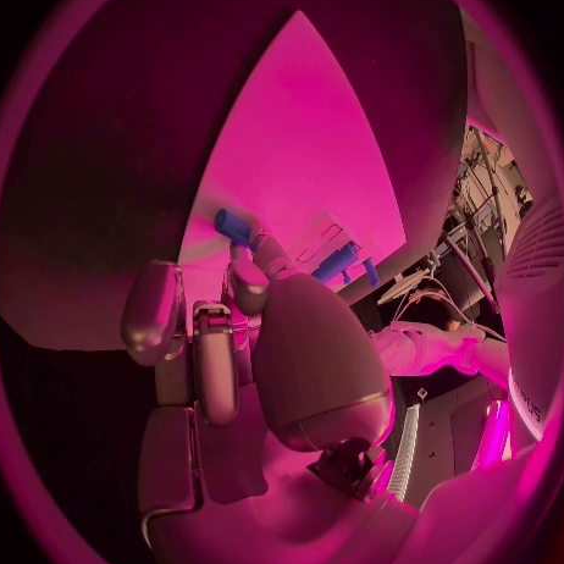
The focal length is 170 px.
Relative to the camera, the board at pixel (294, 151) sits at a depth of 0.09 metres.
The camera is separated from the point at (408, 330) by 0.34 metres.
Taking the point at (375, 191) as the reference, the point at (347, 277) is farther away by 0.13 metres.
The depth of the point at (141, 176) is 0.07 metres.
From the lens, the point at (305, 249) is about 0.18 metres away.
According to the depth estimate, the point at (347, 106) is 0.08 metres from the camera.
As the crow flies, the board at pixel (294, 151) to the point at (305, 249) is 0.09 metres.
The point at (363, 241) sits 0.23 metres from the camera.
